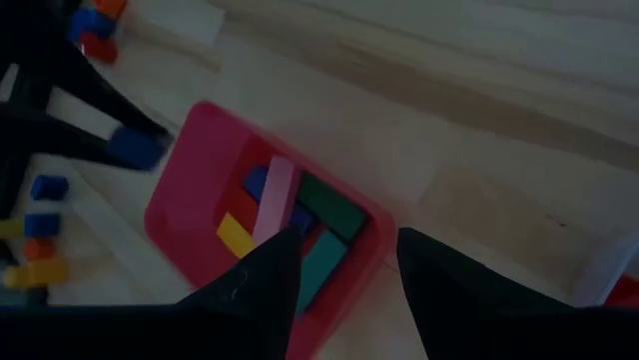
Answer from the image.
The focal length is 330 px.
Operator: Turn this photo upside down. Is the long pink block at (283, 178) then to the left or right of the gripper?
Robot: Right
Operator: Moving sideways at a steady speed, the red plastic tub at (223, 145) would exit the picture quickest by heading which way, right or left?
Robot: Left
